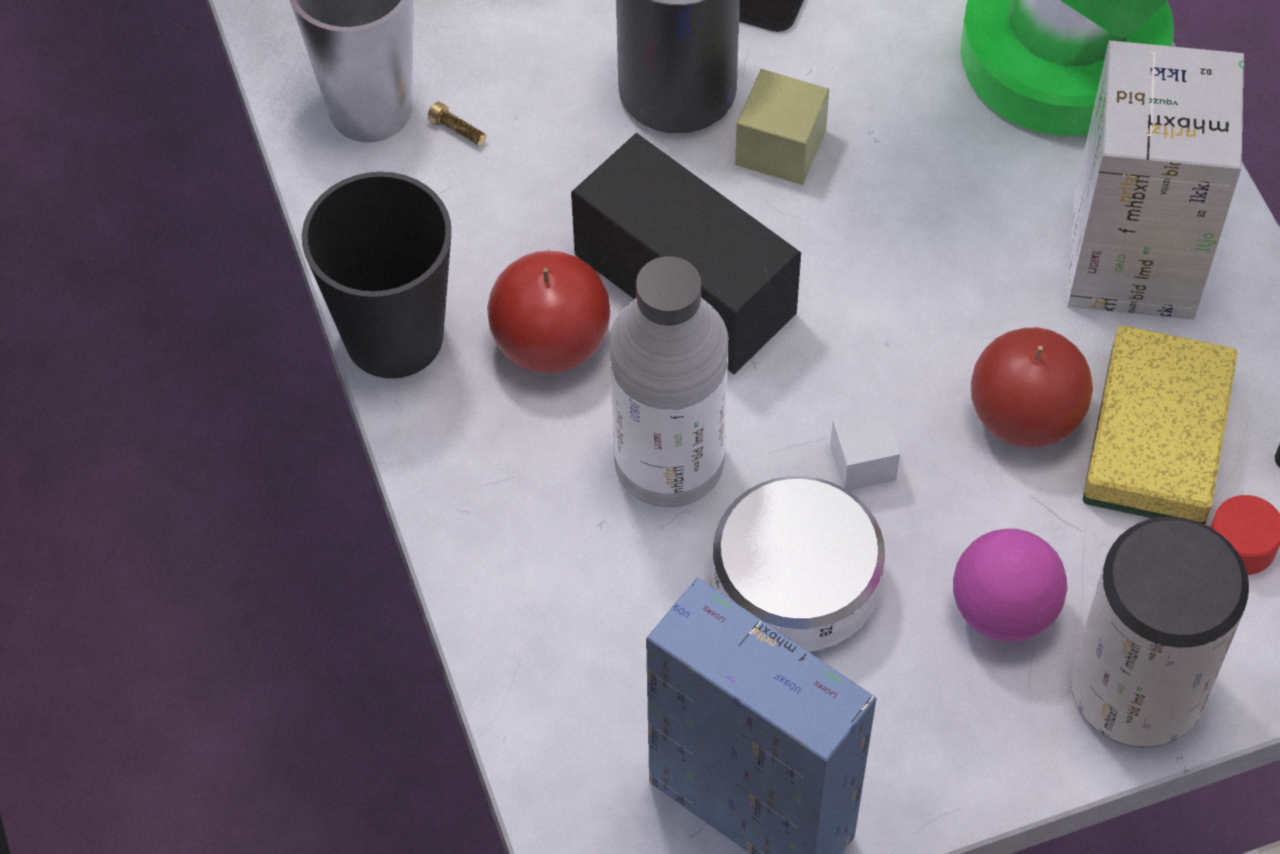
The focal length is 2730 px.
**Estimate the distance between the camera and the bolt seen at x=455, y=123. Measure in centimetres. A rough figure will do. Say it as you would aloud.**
One hundred fifty centimetres

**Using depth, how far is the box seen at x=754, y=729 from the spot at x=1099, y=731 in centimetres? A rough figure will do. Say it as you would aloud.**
Twenty-three centimetres

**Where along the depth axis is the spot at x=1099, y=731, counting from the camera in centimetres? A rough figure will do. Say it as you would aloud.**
One hundred thirty-two centimetres

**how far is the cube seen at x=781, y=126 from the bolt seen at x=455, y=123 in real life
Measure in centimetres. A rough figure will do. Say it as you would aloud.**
Eighteen centimetres

